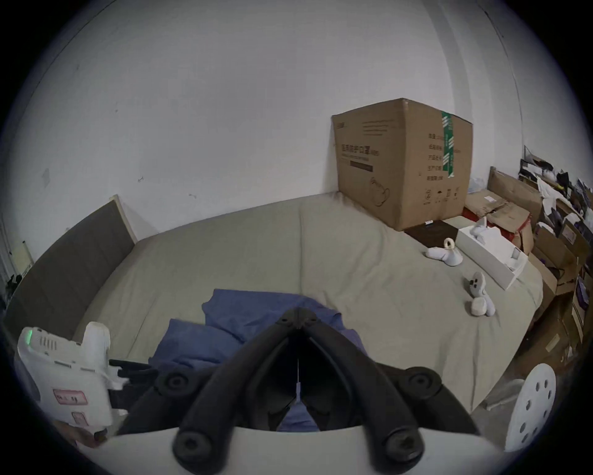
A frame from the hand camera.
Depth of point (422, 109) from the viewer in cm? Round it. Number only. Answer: 39
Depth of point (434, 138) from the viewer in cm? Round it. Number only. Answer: 44
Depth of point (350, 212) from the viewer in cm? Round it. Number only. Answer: 80
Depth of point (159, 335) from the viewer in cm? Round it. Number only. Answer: 32
